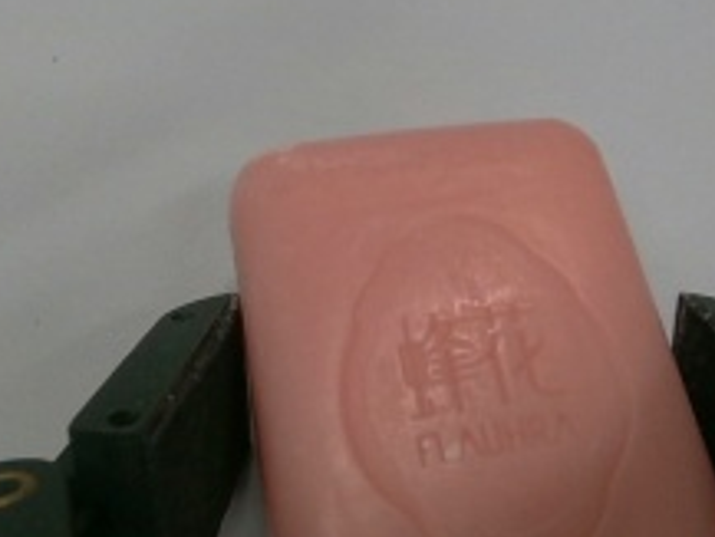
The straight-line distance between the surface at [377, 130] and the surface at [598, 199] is 0.049 meters.
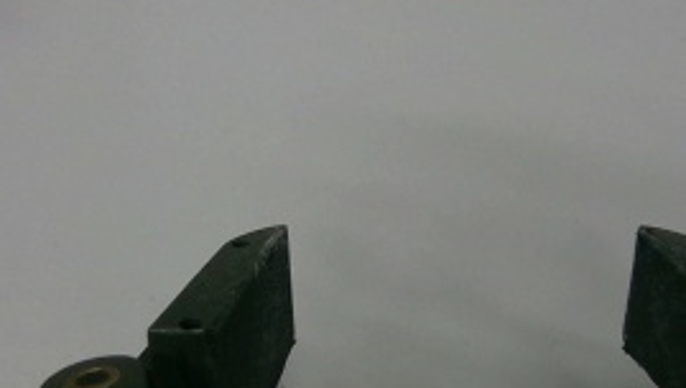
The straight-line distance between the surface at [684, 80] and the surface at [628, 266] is 0.073 meters.
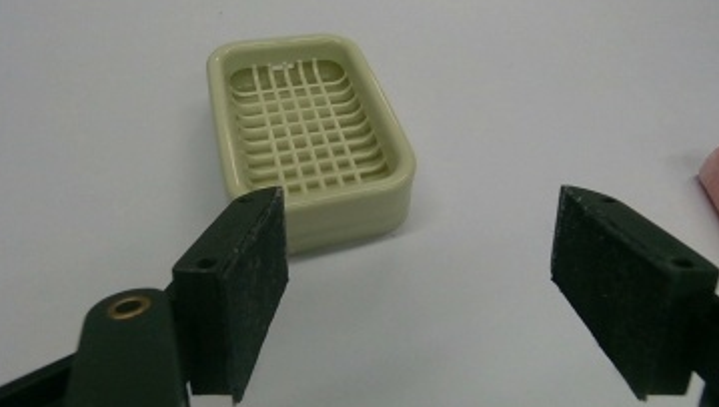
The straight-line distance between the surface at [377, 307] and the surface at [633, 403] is 0.109 meters.
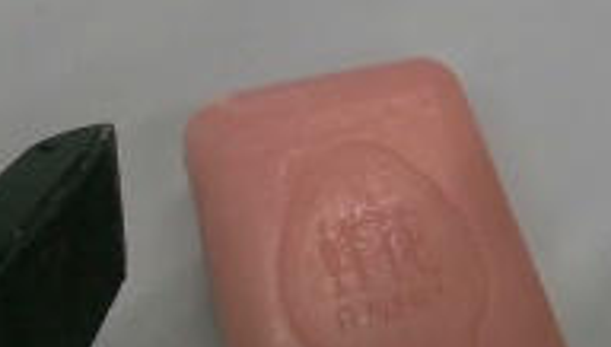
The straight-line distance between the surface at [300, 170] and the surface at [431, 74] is 0.031 meters.
